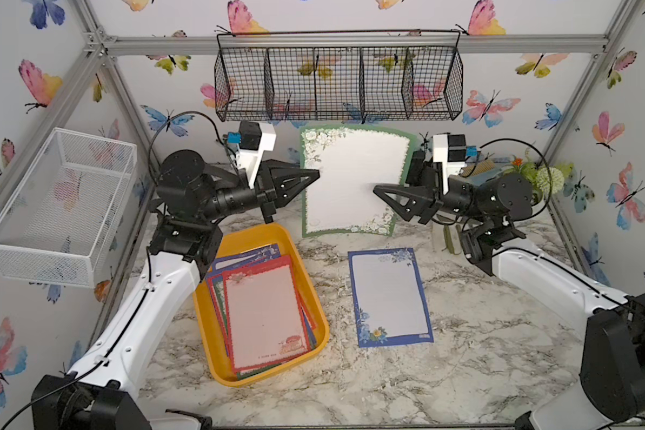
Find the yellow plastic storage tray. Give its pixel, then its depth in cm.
(272, 235), 99.3 cm
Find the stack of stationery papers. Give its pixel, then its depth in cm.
(257, 286), 97.3 cm
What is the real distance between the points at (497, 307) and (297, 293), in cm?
46.7
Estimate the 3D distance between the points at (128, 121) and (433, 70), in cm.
80.9
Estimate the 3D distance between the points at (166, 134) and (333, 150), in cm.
75.3
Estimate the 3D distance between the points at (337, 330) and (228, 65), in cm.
66.6
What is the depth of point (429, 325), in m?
0.916
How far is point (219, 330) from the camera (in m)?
0.906
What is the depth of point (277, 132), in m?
0.560
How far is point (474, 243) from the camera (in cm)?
64.8
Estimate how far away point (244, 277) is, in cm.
98.7
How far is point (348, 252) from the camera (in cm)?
104.6
